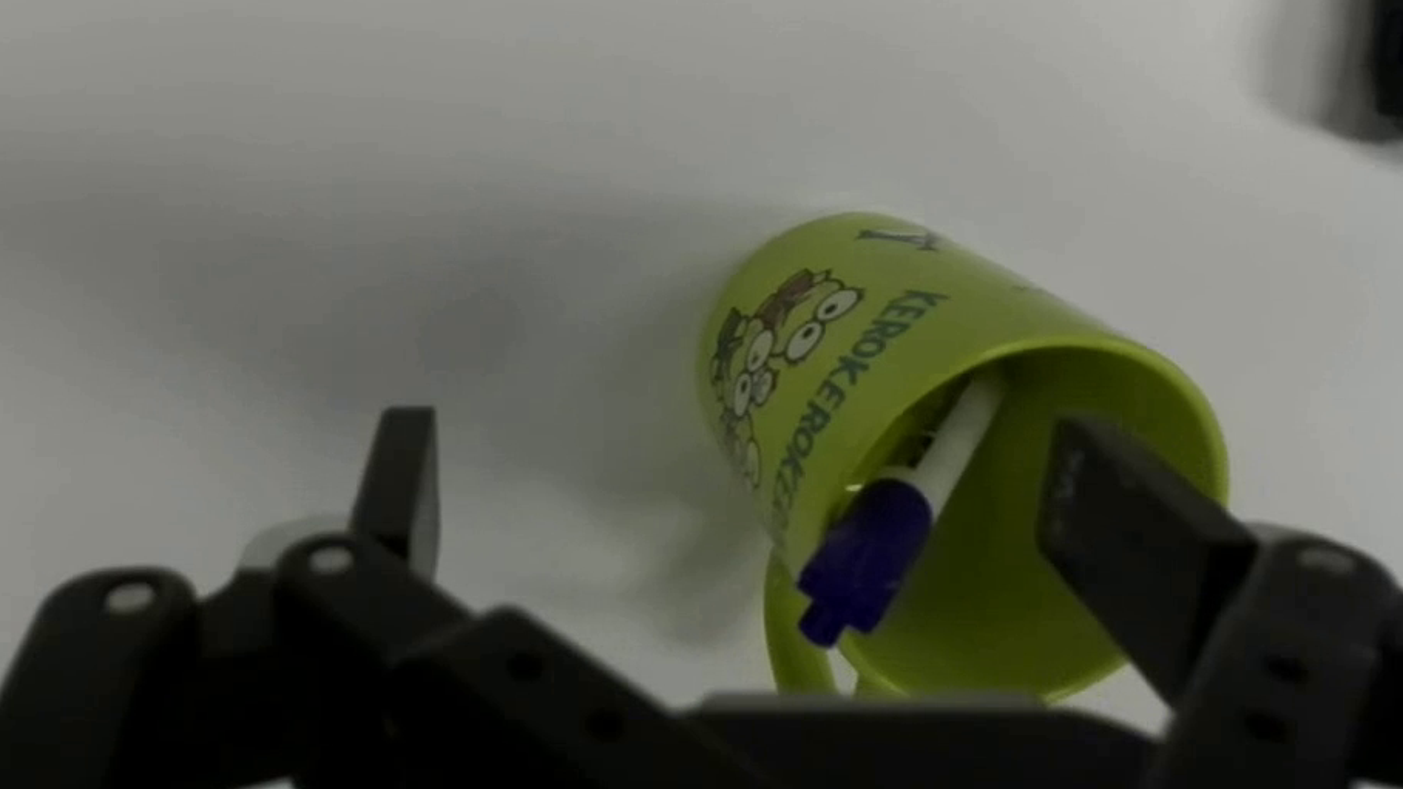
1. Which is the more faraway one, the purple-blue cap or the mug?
The mug.
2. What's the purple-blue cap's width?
0.015 m.
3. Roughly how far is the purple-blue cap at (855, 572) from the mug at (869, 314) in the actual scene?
0.061 m.
